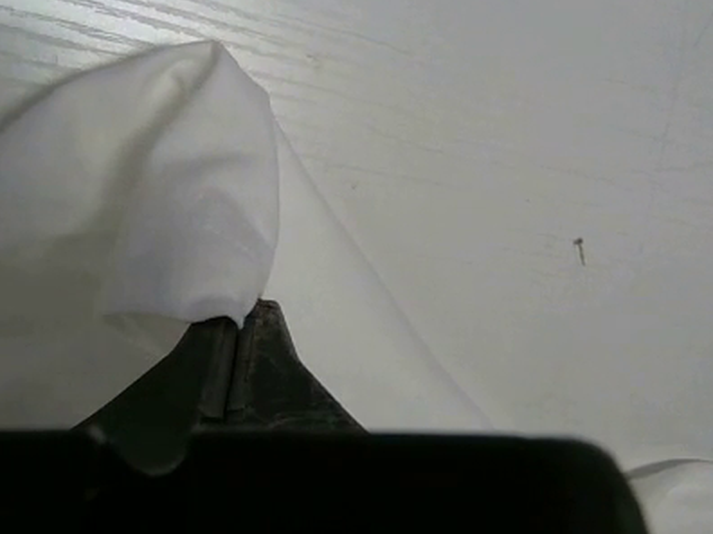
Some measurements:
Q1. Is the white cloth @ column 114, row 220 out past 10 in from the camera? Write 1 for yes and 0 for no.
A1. 0

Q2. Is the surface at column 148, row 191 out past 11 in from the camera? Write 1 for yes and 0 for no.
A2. 0

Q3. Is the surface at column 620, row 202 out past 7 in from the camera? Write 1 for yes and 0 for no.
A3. 1

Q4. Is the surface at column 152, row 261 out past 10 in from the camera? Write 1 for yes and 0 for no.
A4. 0

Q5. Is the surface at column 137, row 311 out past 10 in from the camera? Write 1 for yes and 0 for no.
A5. 0

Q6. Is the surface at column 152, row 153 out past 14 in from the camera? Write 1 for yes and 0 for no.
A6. 0

